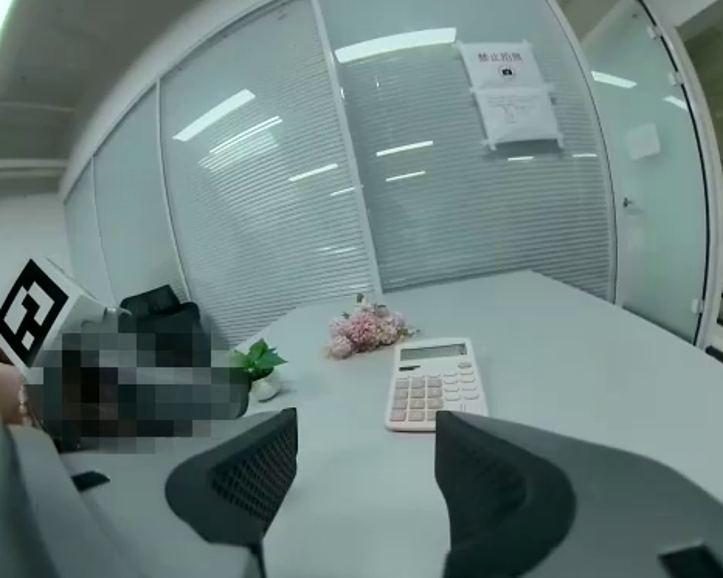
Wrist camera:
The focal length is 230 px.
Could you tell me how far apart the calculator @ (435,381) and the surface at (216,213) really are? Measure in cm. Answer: 125.9
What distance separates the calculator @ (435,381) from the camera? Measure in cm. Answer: 29.3
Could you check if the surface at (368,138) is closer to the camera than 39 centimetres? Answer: nope
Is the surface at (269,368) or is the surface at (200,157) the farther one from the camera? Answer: surface at (200,157)
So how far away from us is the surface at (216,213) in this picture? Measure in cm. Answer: 107.0
